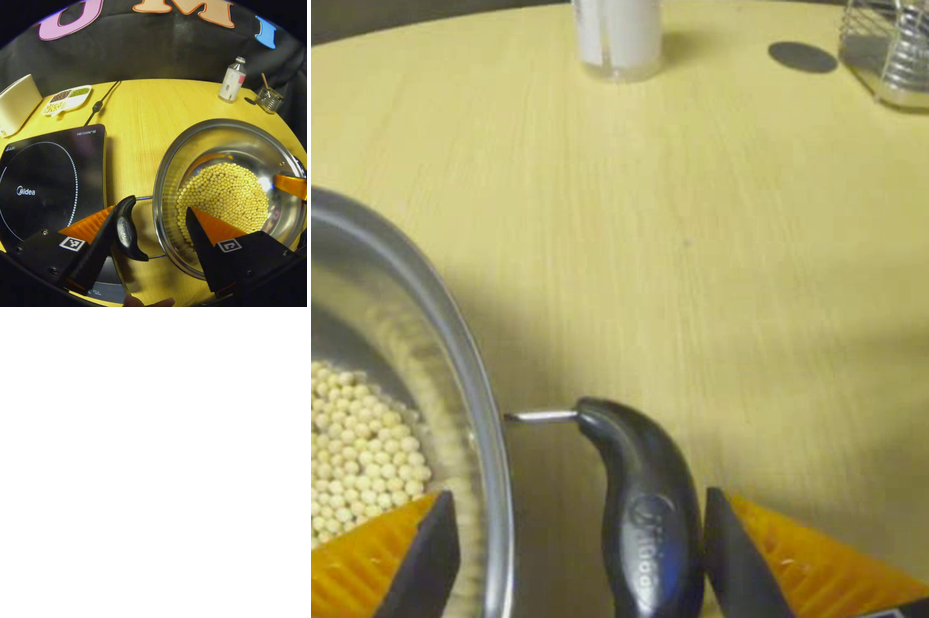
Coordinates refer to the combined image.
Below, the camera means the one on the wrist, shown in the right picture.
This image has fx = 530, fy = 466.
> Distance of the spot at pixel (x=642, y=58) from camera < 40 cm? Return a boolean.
true
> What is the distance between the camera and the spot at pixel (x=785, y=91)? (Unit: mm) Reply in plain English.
In this image, the depth of the spot at pixel (x=785, y=91) is roughly 316 mm.
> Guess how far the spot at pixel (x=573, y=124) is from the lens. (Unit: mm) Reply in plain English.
The depth of the spot at pixel (x=573, y=124) is 297 mm.
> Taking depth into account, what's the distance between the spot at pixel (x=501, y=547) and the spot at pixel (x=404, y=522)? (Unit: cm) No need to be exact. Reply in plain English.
The 3D distance between the spot at pixel (x=501, y=547) and the spot at pixel (x=404, y=522) comes to 4 cm.
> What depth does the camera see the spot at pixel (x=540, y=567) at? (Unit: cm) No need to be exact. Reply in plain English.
Looking through the camera, the spot at pixel (x=540, y=567) is about 16 cm away.
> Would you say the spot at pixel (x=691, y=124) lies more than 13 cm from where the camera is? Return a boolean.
true
